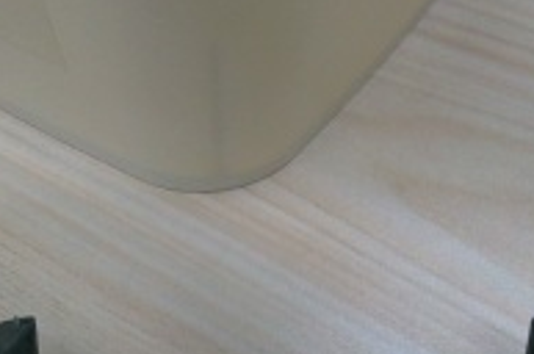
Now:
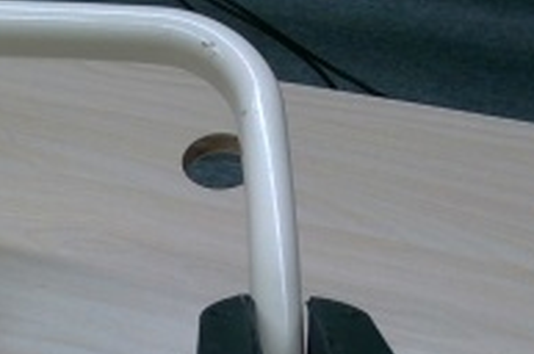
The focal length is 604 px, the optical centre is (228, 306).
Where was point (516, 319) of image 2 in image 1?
out of view
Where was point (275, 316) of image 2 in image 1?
moved
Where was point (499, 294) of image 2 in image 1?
out of view
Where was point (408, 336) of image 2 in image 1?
out of view
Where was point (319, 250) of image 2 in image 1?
out of view
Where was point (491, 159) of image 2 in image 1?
out of view
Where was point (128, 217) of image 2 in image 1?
out of view
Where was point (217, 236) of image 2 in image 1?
out of view
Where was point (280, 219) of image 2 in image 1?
moved
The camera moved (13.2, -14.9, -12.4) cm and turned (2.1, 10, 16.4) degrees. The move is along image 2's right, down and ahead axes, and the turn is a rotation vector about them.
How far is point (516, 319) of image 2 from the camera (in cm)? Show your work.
Same point in image 1: out of view, so can't triangulate
Depth by eye ≈ 32.2 cm
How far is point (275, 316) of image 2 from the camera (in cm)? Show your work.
Same point in image 1: it moved, so can't triangulate
Depth by eye ≈ 9.8 cm
